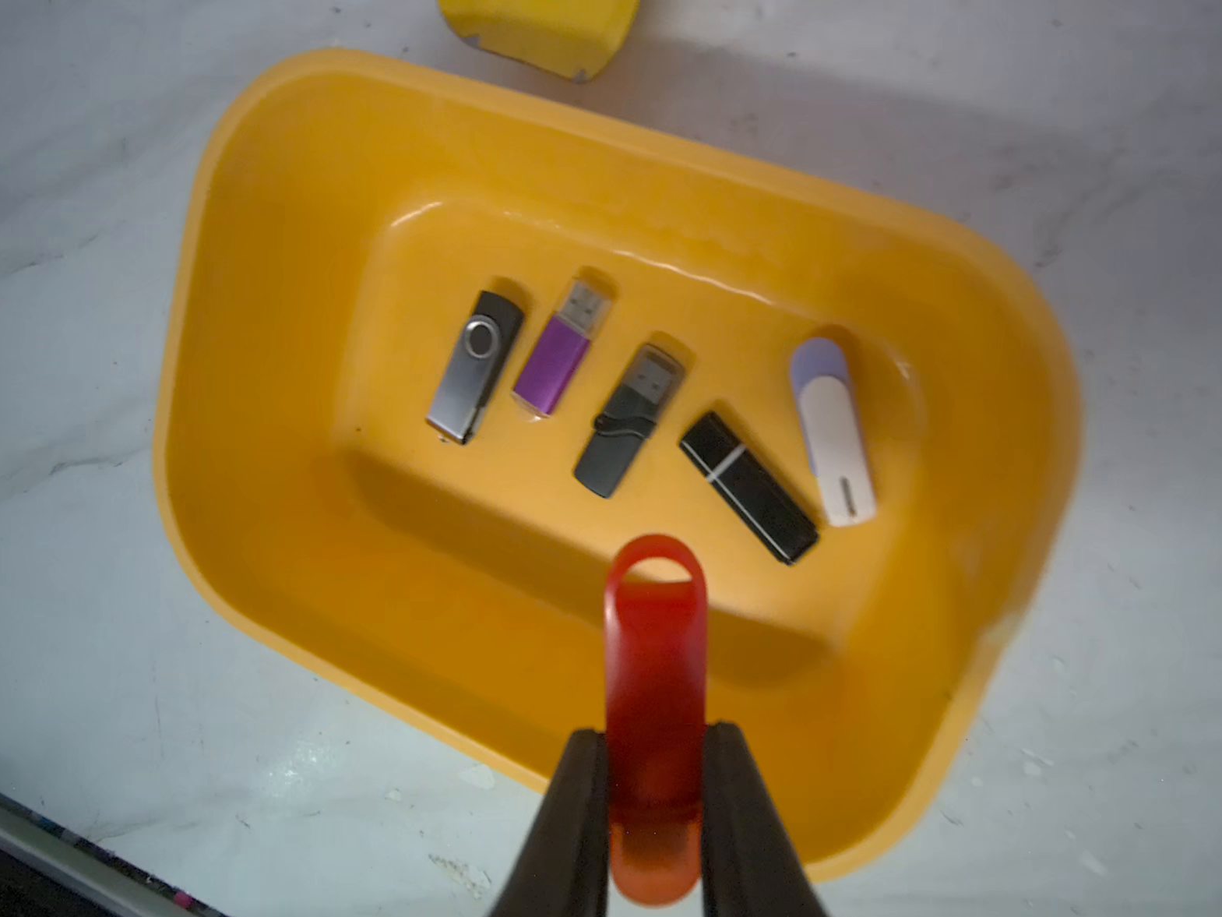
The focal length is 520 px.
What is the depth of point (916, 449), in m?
0.18
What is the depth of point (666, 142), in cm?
12.5
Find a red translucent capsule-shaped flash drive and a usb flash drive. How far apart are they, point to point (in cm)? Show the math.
Red translucent capsule-shaped flash drive: pixel (656, 611), depth ≈ 8.0 cm
Usb flash drive: pixel (568, 333), depth ≈ 19.3 cm
Difference in the image plane ≈ 7.2 cm
Depth difference = 19.3 − 8.0 = 11.3 cm
Straight-line distance = √(difference in the image plane² + depth difference²) = √(7.2² + 11.3²) = 13.4 cm
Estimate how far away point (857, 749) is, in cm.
15.3
